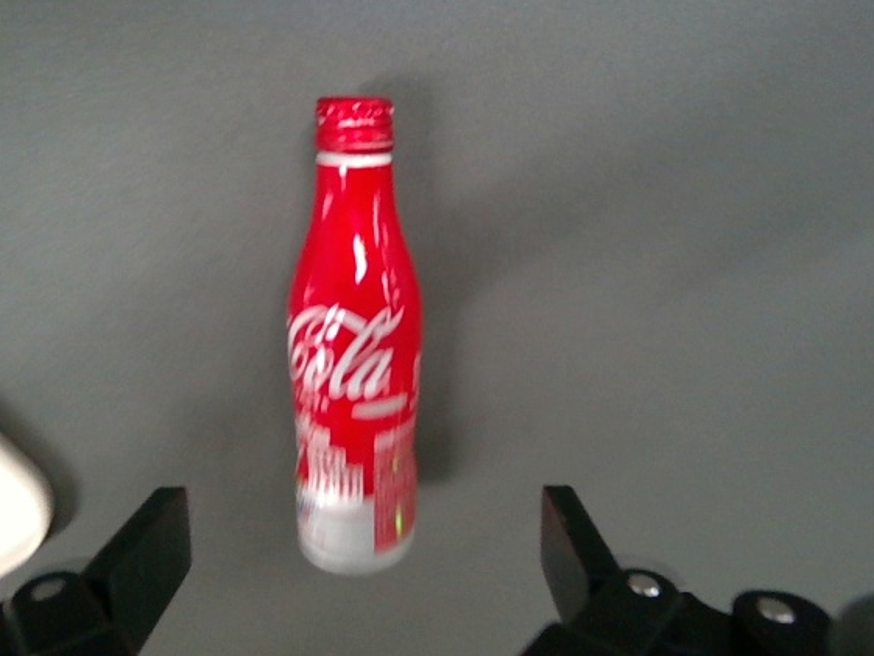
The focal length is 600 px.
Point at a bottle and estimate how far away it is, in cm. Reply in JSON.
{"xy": [352, 323], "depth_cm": 20.1}
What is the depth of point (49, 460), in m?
0.264
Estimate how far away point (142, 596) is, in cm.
11.5
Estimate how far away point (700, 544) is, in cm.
30.1
